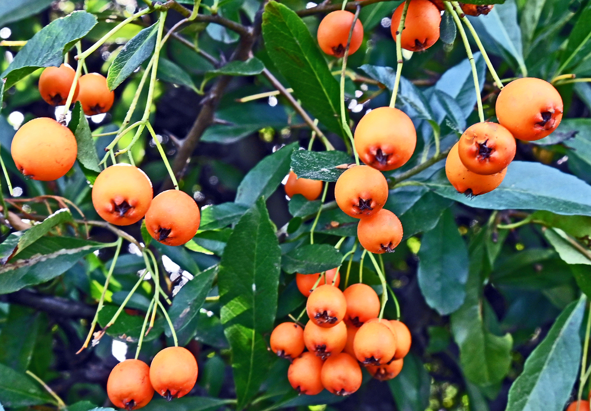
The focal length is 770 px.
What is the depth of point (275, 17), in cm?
9.9
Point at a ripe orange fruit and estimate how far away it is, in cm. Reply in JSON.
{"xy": [529, 108], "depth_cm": 8.2}
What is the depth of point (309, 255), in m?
0.102
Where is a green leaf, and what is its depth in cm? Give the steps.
Position in the image: (475, 333)
Edges: (477, 245), (487, 384)
Span in pixels = √((487 − 477)² + (384 − 245)²) = 139 px
True span ≈ 2.4 cm
Depth = focal length × true span / span in pixels = 770 × 2.4 / 139 = 13.3 cm
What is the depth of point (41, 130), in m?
0.084
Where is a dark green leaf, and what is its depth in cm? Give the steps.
Position in the image: (443, 266)
Edges: (443, 211), (443, 314)
Span in pixels = 314 − 211 = 103 px
True span ≈ 1.7 cm
Depth = focal length × true span / span in pixels = 770 × 1.7 / 103 = 12.7 cm
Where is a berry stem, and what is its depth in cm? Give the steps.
Position in the image: (343, 85)
Edges: (345, 0), (355, 163)
Span in pixels = √((355 − 345)² + (163 − 0)²) = 163 px
True span ≈ 2.0 cm
Depth = focal length × true span / span in pixels = 770 × 2.0 / 163 = 9.4 cm
